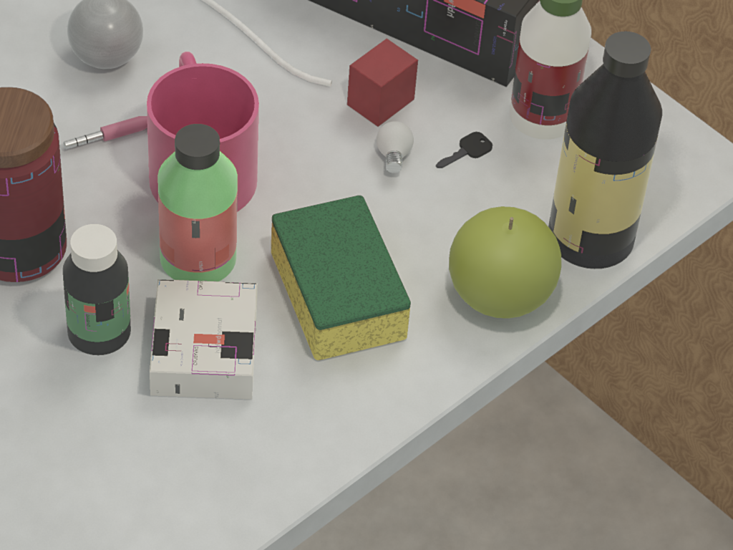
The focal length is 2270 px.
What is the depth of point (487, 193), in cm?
165.1
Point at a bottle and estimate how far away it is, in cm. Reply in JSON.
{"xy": [606, 157], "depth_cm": 152.1}
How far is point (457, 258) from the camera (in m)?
1.544
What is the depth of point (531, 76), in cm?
164.6
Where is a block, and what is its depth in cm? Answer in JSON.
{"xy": [382, 82], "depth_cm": 165.7}
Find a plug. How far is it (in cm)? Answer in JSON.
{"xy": [110, 132], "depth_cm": 165.8}
